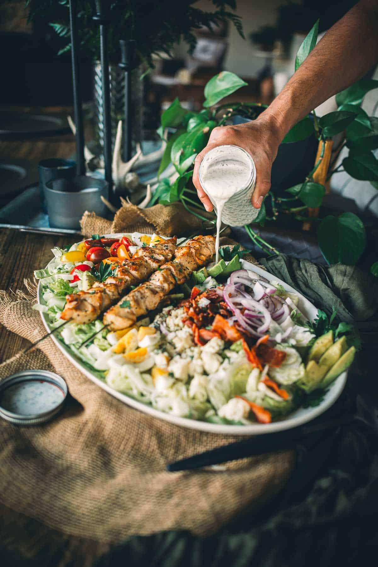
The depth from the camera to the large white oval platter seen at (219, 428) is 53 centimetres.
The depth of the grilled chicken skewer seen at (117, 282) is 71 centimetres.
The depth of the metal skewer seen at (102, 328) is 64 centimetres.
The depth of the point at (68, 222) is 92 centimetres.
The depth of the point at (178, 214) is 92 centimetres.
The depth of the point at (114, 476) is 53 centimetres.
